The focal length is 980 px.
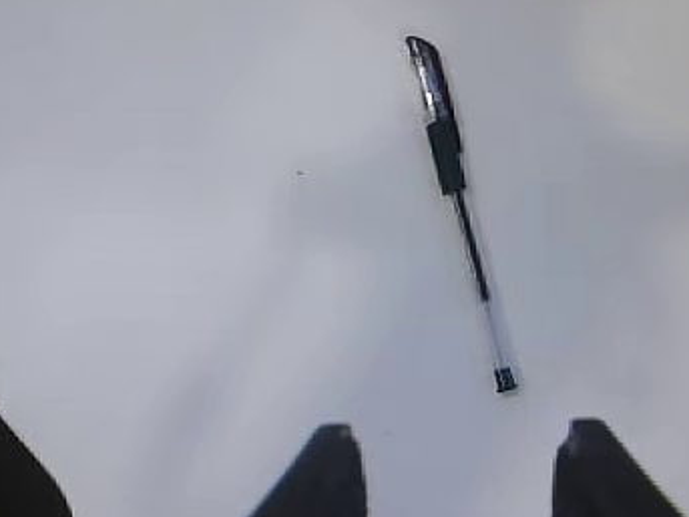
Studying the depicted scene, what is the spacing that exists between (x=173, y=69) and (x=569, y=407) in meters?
0.209

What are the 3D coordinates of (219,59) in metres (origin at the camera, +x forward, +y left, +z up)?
(0.411, 0.050, 0.081)

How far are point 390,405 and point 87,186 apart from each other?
0.481ft

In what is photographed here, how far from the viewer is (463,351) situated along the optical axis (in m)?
0.387

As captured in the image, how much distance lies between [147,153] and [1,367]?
9.7 cm

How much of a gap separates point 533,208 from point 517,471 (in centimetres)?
10.5

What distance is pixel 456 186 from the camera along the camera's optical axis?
393 millimetres

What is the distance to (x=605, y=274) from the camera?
1.283 feet

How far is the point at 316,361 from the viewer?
38.8cm

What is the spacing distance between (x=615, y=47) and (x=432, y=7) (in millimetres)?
80

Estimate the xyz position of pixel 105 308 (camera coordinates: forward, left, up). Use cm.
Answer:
(39.4, 9.1, -1.9)

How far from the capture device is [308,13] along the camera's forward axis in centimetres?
41.4

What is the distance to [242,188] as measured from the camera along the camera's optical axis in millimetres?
401

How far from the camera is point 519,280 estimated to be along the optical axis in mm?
391

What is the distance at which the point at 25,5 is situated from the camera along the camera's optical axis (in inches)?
16.43

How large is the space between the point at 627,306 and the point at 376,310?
0.101 metres

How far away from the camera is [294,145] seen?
0.404m

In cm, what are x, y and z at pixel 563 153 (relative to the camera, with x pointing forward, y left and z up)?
(40.1, -9.0, 4.3)
